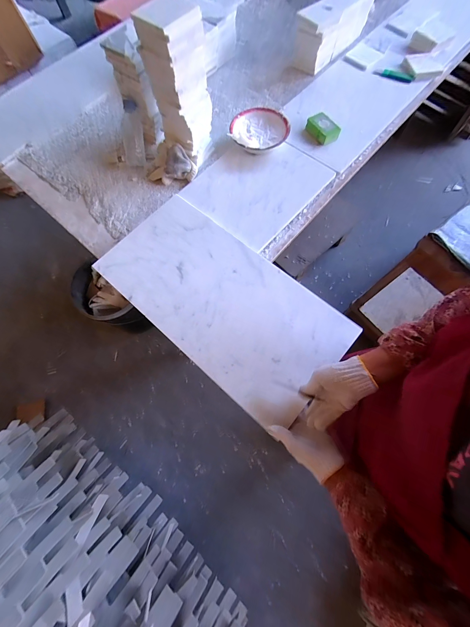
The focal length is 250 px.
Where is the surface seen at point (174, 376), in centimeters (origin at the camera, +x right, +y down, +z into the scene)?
(-32.2, 33.4, 135.4)

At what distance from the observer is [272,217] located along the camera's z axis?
28.05 inches

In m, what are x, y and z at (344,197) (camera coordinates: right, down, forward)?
(0.704, -0.748, 1.633)

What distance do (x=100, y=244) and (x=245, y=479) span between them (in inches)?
46.63

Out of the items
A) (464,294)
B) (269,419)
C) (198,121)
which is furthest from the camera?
(198,121)

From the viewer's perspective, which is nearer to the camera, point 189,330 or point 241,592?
point 189,330

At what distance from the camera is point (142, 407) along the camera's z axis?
4.411ft

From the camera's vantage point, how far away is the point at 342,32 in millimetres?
882

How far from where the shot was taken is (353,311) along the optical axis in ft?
4.33

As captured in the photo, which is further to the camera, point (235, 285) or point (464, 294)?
point (235, 285)

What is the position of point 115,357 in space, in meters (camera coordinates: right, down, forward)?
(-0.662, 0.244, 1.407)

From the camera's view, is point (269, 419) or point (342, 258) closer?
point (269, 419)

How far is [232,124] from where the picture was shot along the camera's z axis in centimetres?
78.1

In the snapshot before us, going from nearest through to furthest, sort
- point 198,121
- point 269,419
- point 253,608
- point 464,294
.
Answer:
point 464,294 < point 269,419 < point 198,121 < point 253,608

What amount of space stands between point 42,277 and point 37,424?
978 mm

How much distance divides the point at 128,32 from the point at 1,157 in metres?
0.57

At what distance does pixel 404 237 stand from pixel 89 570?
7.327 ft

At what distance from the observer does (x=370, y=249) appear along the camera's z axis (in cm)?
161.6

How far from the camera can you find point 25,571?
638mm

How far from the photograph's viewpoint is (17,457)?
86.5 centimetres

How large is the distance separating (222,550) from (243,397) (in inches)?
40.75

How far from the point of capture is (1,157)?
84.0 centimetres

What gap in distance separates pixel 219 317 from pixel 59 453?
92.2 cm
